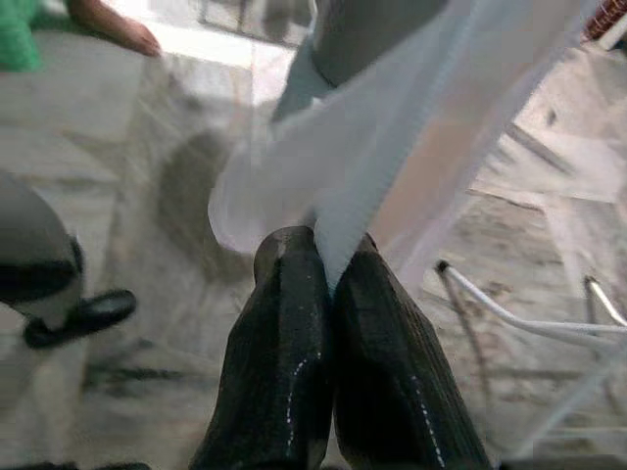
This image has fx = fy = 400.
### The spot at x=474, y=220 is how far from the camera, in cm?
112.0 cm

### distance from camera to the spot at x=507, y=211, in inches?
46.1 in

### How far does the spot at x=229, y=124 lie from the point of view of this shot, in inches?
41.6 in

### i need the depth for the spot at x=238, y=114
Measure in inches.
42.5 in

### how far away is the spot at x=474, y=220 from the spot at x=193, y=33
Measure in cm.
99.2 cm

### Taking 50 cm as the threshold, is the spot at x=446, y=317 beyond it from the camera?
yes

